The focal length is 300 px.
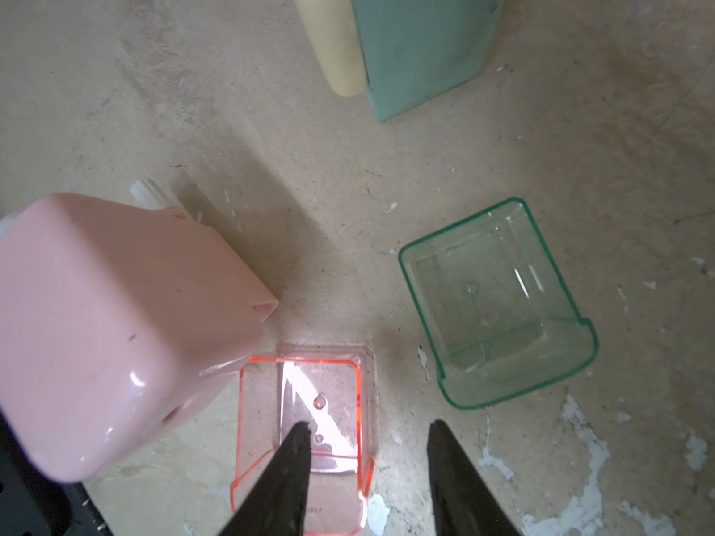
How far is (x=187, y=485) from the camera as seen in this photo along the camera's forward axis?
0.16 meters

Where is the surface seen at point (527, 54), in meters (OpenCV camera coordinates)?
(0.079, -0.092, 0.136)

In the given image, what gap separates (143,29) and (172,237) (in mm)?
139

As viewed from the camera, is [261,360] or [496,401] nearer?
[496,401]

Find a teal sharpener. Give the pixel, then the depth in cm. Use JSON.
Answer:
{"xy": [404, 45], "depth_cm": 9.9}

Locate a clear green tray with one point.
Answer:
(495,300)

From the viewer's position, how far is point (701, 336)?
121mm

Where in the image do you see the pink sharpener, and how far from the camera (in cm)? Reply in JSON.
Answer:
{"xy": [91, 324], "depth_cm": 7.9}

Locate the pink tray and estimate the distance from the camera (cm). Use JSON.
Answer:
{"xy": [310, 386], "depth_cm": 15.0}

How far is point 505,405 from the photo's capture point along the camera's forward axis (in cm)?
13.4

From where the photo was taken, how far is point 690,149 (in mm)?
124

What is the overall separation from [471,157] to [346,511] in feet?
0.55

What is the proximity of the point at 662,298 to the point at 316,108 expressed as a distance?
177mm

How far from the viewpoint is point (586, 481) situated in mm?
127

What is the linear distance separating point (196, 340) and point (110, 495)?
155 mm

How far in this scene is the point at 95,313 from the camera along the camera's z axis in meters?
0.08

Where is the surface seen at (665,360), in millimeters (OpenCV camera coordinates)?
(130, 36, 123)

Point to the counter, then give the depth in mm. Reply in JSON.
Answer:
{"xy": [636, 186], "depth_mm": 127}

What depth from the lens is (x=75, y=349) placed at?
7.9 centimetres

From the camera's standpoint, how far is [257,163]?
159 millimetres

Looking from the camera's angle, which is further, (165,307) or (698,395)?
(698,395)

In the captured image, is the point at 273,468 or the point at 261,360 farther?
the point at 261,360
